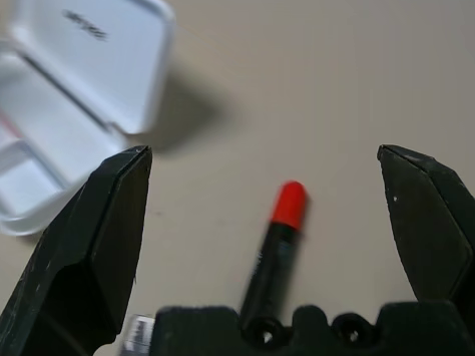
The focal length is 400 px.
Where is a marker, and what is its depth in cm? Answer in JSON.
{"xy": [268, 283], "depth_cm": 19.6}
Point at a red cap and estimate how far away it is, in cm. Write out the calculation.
Position in the image: (291, 205)
Edge pixels: (278, 199), (303, 208)
Apparent span = sqrt((303 - 278)^2 + (208 - 199)^2) = 27 px
Physical span ≈ 1.5 cm
Distance from the camera = focal length * physical span / apparent span = 400 * 1.5 / 27 = 22.2 cm
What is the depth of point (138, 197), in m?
0.11
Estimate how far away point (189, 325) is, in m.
0.06
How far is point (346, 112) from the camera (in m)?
0.28
